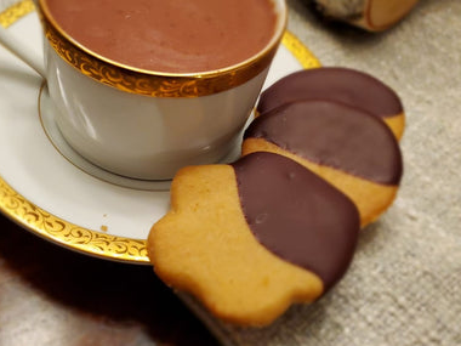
Prompt: Distance, the spot at (158,102) to the chocolate-dipped cookie located at (252,236)? A rough figure will do.
Response: 0.05 metres.

Prompt: Estimate the true distance between the spot at (187,66) and the spot at (286,294). A rough figure will do.
Response: 0.08 metres.

Prompt: If I'm looking through this camera, how far away is the chocolate-dipped cookie located at (252,236)? A rough figure will do.
Response: 0.24 metres.

Prompt: What's the camera's distance to the spot at (187,66)? A rough figure will do.
Response: 0.25 metres.

Prompt: distance from camera to the spot at (286,294)? A rough figure will do.
Response: 0.23 metres.

Prompt: What's the camera's distance to the spot at (97,83)? A rough figure will do.
Response: 0.25 metres.

